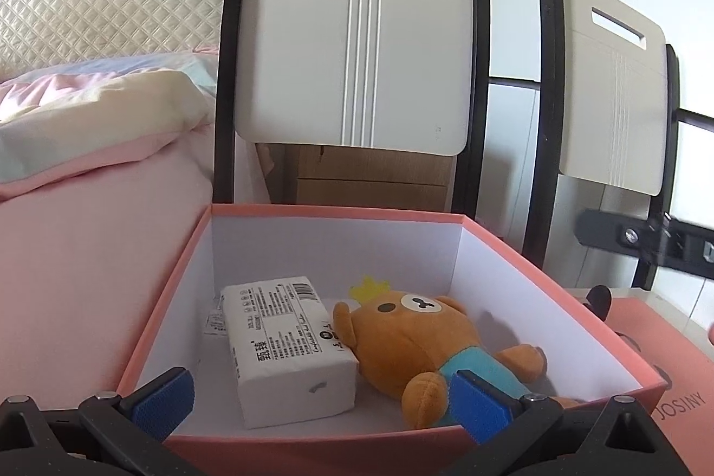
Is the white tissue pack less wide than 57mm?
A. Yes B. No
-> B.
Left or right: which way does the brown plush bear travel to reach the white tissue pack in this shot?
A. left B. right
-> A.
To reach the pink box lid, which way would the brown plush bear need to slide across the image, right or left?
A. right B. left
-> A.
